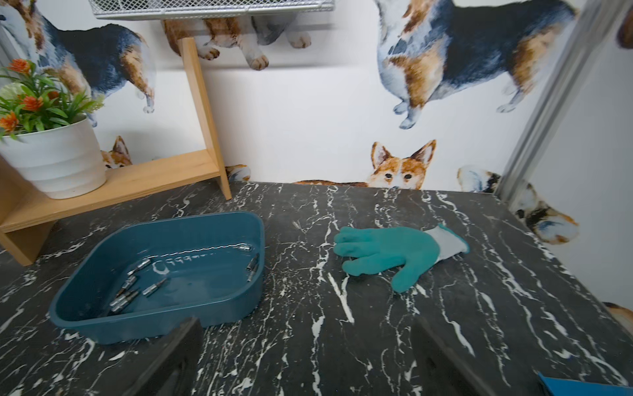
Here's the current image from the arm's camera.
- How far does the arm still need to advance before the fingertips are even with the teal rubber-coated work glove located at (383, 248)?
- 0.24 m
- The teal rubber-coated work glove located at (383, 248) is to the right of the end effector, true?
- Yes
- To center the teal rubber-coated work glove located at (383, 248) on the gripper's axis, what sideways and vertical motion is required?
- Right 0.13 m; down 0.15 m
